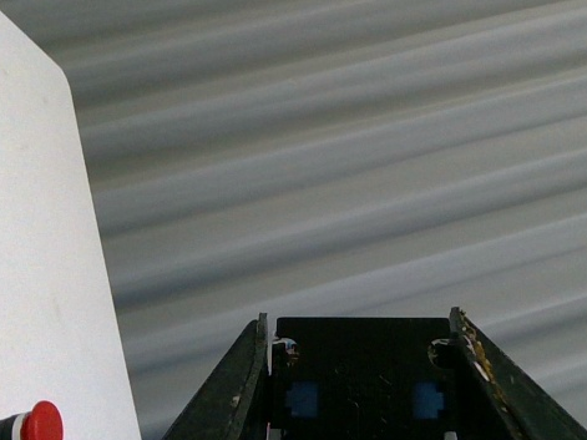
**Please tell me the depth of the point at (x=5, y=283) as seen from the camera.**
43.4 cm.

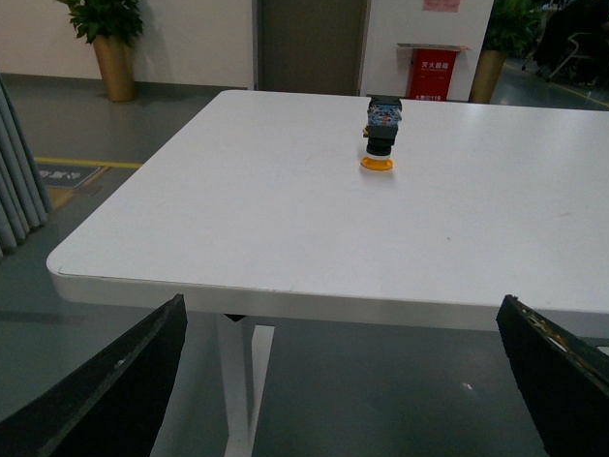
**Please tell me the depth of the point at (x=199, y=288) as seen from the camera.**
26.3 cm.

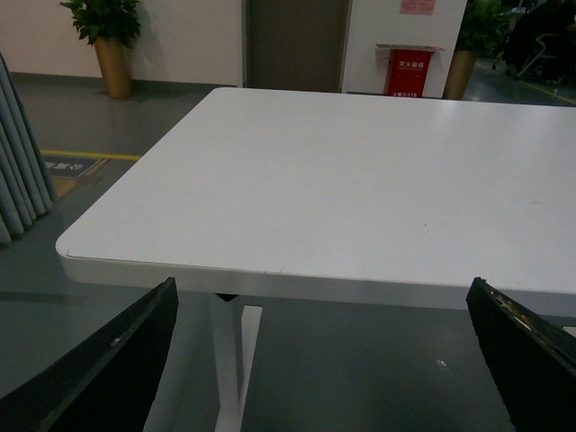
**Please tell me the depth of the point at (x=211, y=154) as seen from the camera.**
46.4 cm.

